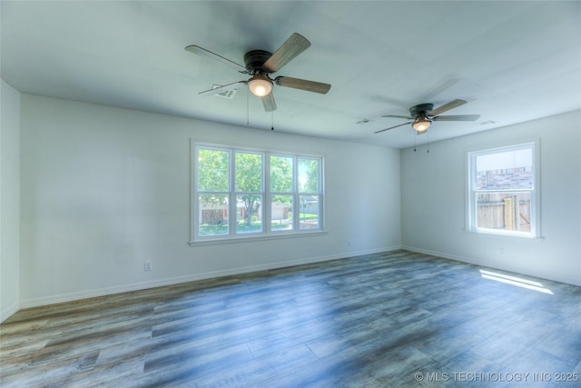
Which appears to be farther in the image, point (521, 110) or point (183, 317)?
point (521, 110)

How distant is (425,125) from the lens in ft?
11.5

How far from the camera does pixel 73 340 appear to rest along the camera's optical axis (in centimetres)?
232

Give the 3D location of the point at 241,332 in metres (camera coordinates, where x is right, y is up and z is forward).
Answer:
(-0.51, -1.41, 2.44)

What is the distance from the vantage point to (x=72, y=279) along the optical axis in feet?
10.6

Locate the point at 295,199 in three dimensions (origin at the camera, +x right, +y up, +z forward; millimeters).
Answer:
(105, -115, 5027)

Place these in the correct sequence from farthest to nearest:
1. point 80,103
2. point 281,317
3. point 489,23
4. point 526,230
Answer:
point 526,230
point 80,103
point 281,317
point 489,23

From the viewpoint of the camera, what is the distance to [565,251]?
12.4ft

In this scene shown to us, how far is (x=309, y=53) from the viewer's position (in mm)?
2205

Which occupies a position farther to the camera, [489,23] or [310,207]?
[310,207]

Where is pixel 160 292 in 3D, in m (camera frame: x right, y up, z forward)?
(-1.90, -1.43, 3.47)

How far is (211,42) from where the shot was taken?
2.08 m

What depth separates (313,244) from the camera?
5133 mm

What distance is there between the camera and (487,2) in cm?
166

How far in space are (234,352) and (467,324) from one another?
2.42 m

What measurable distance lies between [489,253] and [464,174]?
1640mm

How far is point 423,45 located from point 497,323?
2.94 m

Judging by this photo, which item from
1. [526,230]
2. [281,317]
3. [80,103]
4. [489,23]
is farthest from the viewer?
[526,230]

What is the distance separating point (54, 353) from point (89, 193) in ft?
6.53

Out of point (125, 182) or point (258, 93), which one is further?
point (125, 182)

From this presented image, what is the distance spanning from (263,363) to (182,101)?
324 cm

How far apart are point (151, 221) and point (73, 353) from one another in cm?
187

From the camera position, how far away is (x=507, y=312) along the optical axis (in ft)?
9.27
